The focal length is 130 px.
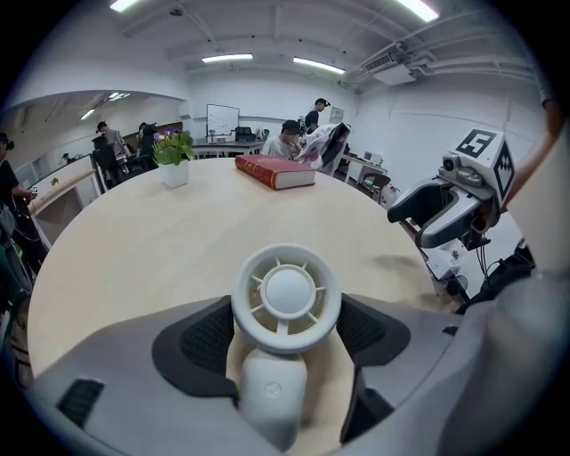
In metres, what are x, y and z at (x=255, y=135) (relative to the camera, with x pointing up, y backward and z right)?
(1.857, -2.340, -0.602)

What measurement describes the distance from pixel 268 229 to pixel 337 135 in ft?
2.952

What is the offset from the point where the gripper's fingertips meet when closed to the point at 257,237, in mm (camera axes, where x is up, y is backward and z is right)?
(40, -89, -49)

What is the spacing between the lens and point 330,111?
348.1 centimetres

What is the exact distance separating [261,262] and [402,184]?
3.270 metres

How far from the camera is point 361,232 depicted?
0.253 meters

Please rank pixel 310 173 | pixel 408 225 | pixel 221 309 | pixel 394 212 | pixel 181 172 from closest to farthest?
1. pixel 221 309
2. pixel 394 212
3. pixel 181 172
4. pixel 310 173
5. pixel 408 225

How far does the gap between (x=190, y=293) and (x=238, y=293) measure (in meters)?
0.090

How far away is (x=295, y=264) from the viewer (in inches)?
3.43

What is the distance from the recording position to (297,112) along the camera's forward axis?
3.534 metres

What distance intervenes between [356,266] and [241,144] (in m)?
1.809

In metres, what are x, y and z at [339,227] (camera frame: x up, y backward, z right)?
(0.002, -0.253, 0.107)

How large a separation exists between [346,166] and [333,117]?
5.843ft

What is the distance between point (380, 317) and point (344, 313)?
0.087 feet

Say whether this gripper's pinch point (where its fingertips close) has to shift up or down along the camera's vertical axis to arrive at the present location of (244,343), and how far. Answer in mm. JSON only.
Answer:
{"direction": "down", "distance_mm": 42}

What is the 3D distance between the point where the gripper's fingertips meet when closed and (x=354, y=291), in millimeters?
87

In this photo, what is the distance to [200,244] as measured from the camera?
170mm

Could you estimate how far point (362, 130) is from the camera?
3319 millimetres

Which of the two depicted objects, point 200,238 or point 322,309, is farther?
point 200,238

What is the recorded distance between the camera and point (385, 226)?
11.45 inches

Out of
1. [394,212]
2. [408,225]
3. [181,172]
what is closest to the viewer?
[394,212]

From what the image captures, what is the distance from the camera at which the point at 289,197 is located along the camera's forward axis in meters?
0.330

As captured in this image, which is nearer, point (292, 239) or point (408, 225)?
point (292, 239)

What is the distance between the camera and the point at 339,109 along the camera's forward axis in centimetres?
341.6

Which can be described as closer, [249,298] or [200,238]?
[249,298]

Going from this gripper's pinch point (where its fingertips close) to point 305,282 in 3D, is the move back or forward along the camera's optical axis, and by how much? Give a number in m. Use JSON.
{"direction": "back", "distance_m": 0.034}

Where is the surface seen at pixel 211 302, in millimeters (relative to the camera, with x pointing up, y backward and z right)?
(-42, -65, -42)
